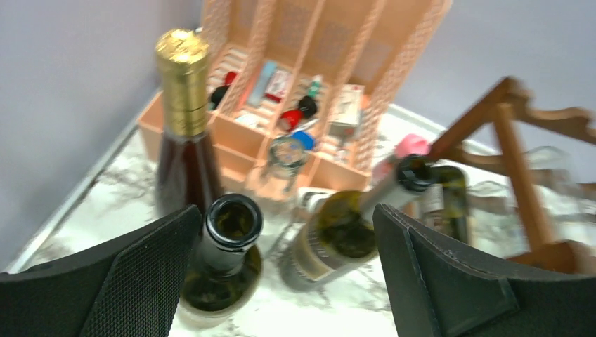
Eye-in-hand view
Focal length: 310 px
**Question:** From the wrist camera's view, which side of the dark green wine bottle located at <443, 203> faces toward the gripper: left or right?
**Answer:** left

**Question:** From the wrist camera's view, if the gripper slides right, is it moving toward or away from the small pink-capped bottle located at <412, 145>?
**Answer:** toward

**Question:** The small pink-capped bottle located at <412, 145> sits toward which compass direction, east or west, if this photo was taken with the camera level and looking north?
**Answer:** east

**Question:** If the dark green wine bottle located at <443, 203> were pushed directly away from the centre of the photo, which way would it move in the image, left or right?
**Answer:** right

